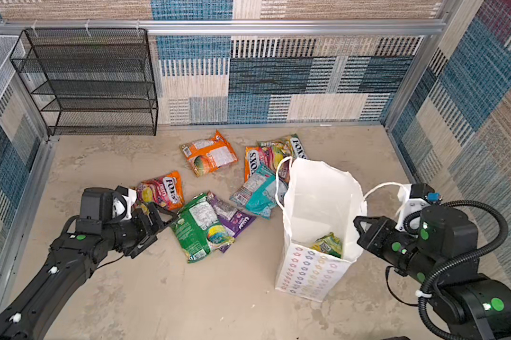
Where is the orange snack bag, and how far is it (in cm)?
(207, 155), 111.7 cm
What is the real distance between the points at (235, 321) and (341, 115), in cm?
81.0
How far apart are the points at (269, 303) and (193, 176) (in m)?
0.423
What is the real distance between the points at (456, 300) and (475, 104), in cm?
63.1
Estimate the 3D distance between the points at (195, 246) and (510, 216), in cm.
71.2
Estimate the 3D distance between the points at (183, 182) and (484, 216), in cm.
77.6
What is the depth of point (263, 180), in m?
1.037
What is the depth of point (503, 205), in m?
0.809
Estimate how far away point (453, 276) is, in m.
0.496
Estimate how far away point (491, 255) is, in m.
0.843
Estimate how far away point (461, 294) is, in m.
0.459
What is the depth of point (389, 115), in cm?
124.4
